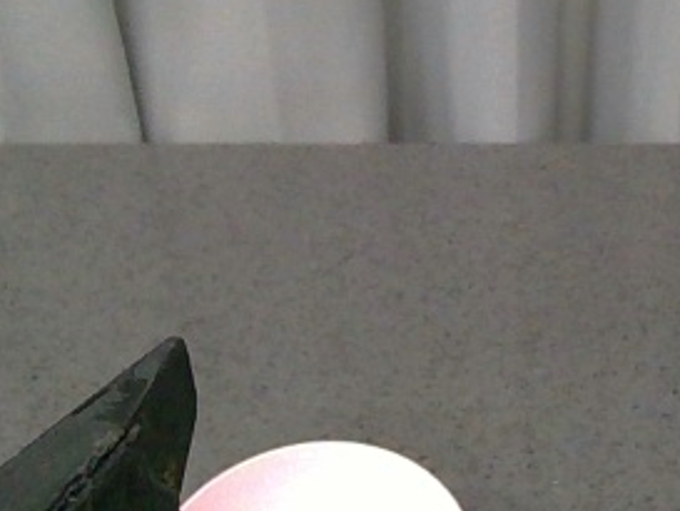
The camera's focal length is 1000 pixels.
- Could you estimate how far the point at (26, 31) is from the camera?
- 26.4 inches
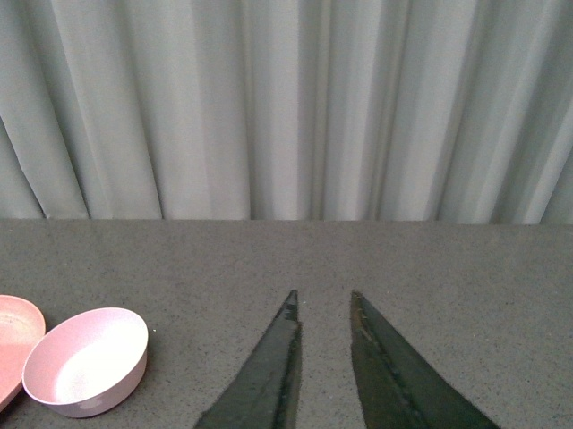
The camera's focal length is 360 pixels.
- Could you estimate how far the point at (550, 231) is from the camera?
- 26.8 inches
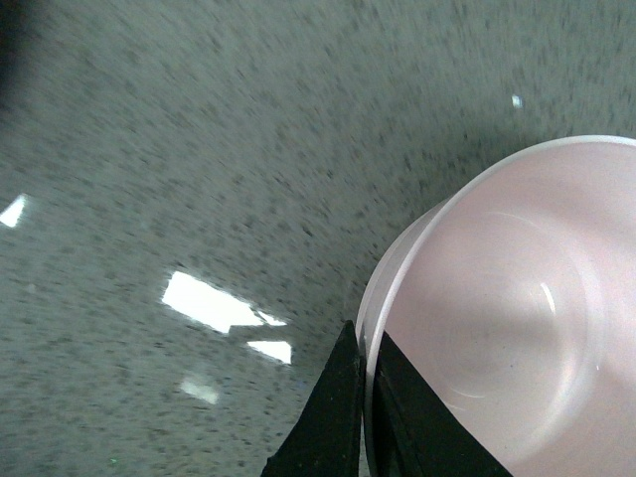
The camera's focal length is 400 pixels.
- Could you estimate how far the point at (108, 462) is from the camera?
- 6.2 inches
